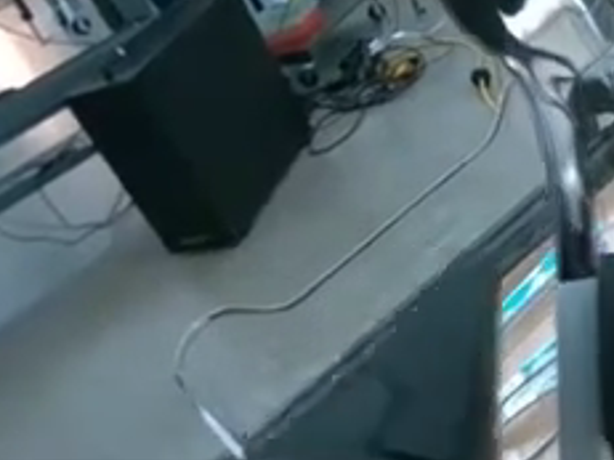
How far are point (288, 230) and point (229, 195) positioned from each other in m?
0.201

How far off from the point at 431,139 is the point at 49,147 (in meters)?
1.443

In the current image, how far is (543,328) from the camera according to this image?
0.429 meters

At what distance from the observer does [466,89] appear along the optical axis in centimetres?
270.9

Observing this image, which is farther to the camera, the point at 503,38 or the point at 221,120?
the point at 221,120

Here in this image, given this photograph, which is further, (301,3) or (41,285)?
(301,3)

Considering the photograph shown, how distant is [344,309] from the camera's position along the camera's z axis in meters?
2.088

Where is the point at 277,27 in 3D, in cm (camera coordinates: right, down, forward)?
(-10.6, -77.1, 329.7)

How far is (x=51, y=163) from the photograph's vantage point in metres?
3.094

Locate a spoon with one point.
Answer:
[564,174]

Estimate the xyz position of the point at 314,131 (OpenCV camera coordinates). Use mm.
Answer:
(35, -339, 2982)

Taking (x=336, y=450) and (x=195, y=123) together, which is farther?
(x=195, y=123)

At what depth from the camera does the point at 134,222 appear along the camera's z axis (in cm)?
302.8

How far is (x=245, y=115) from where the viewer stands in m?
2.666

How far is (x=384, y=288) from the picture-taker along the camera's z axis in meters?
2.079

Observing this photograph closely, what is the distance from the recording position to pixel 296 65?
10.665 ft

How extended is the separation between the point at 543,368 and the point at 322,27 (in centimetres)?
315.3

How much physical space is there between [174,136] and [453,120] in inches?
32.17
